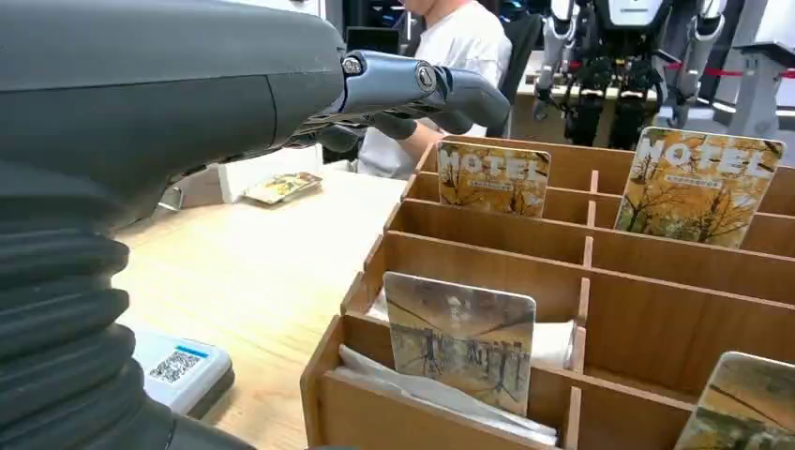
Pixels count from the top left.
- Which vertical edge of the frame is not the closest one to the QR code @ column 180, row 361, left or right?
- right
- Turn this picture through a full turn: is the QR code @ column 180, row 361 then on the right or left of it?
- left
